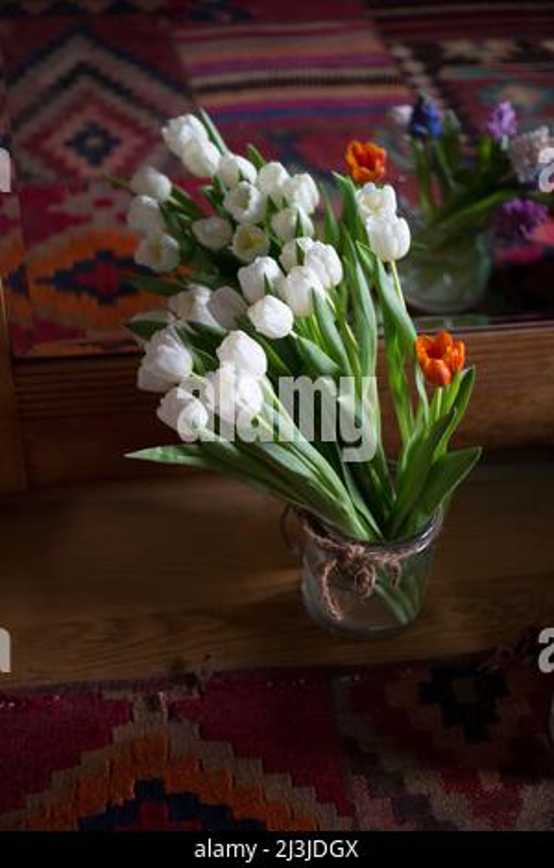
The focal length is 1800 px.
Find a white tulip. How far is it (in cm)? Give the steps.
Location: (165, 361)
Edge pixels: (152, 390), (174, 329)
Size in the image = √((174 - 152)² + (390 - 329)²) = 65 px
Actual size ≈ 4.8 cm
Distance = focal length × actual size / size in the image = 1800 × 4.8 / 65 = 132.9 cm
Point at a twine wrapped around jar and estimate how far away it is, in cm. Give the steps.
Location: (359, 560)
Edge pixels: (320, 566), (427, 545)
Size in the image = √((427 - 320)² + (566 - 545)²) = 109 px
Actual size ≈ 9.0 cm
Distance = focal length × actual size / size in the image = 1800 × 9.0 / 109 = 148.6 cm
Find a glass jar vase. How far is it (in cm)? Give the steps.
Location: (366, 580)
Edge pixels: (301, 586), (429, 573)
Size in the image = √((429 - 301)² + (586 - 573)²) = 129 px
Actual size ≈ 10.9 cm
Distance = focal length × actual size / size in the image = 1800 × 10.9 / 129 = 152.1 cm
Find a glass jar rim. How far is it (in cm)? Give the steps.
Location: (392, 543)
Edge pixels: (309, 521), (436, 536)
Size in the image = √((436 - 309)² + (536 - 521)²) = 128 px
Actual size ≈ 10.6 cm
Distance = focal length × actual size / size in the image = 1800 × 10.6 / 128 = 149.1 cm
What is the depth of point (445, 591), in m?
1.614
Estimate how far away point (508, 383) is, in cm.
166.4
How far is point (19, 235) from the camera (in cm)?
160.6
